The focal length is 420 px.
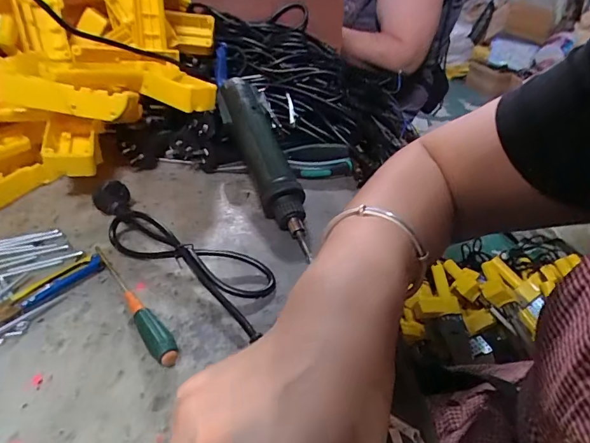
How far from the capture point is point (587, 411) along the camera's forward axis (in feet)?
0.659

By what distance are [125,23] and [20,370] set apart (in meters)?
0.409

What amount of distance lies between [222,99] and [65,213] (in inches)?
7.99

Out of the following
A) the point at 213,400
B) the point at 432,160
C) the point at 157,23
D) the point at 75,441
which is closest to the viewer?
the point at 213,400

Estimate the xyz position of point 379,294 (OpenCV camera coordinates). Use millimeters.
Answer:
(38, 33, 190)

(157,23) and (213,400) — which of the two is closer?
(213,400)

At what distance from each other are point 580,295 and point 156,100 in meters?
0.434

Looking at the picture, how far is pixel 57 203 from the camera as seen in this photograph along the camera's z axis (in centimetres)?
42.8

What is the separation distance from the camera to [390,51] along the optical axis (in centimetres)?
109.1

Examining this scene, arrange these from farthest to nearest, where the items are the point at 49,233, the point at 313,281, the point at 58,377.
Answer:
the point at 49,233
the point at 58,377
the point at 313,281

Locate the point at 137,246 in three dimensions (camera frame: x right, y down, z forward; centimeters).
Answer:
(-14.1, 2.2, 37.8)

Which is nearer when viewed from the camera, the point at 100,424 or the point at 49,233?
the point at 100,424

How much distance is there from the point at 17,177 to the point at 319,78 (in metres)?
0.394

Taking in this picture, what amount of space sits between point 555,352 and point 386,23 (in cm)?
106.6

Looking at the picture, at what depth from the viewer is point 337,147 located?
521 millimetres

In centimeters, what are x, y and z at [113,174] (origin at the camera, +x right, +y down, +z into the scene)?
(-20.4, -5.3, 47.4)

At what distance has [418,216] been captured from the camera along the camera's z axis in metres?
0.321

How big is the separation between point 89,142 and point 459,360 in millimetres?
1052

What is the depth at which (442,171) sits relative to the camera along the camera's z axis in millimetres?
323

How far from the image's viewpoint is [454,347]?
1.139 metres

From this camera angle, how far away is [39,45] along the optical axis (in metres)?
0.481

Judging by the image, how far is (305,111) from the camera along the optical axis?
0.551m

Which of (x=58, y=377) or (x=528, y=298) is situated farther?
(x=528, y=298)
